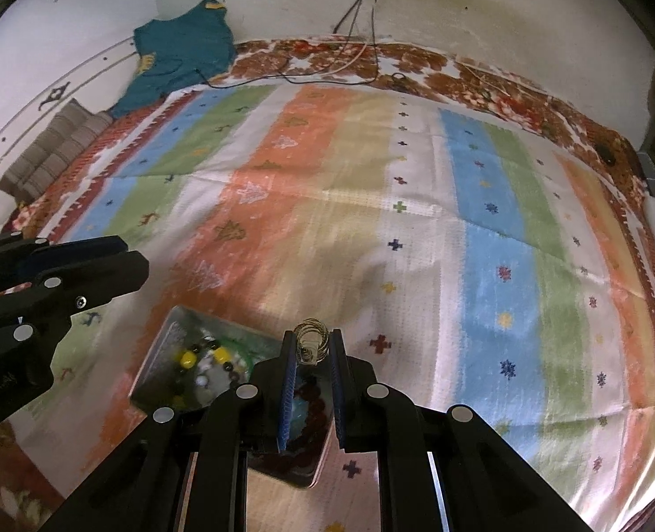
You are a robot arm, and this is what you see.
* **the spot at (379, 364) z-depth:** 8.9 inches.
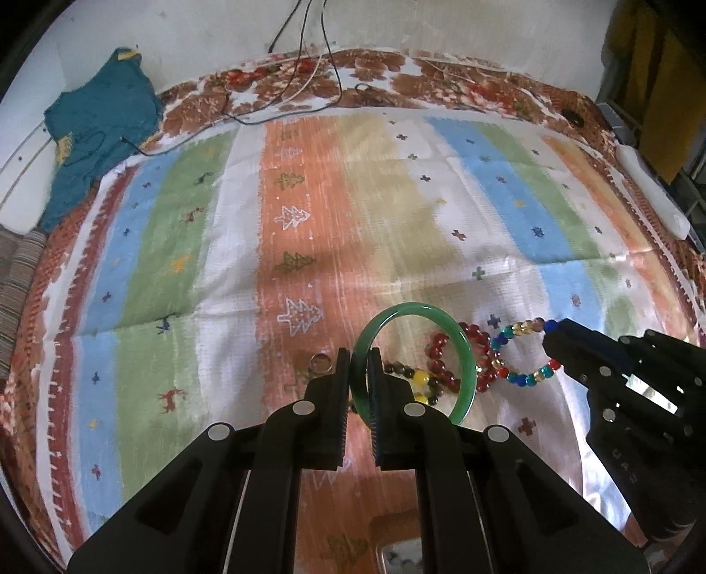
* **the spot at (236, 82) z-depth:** 20.5 inches.
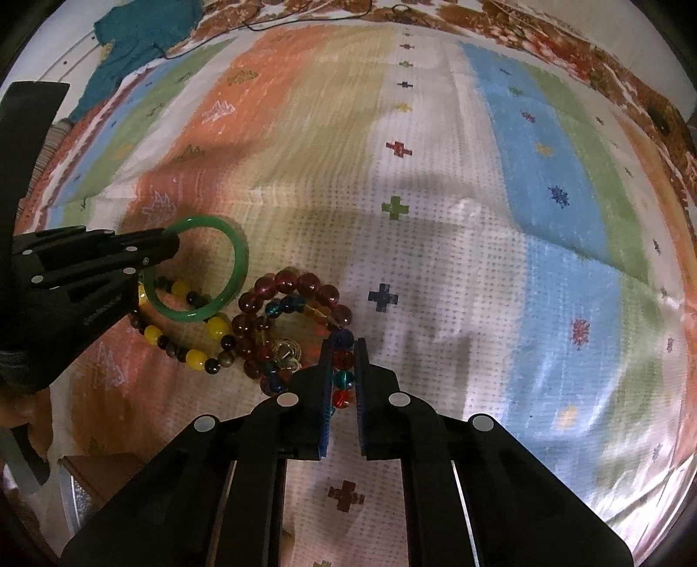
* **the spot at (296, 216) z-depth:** 6.5 inches.
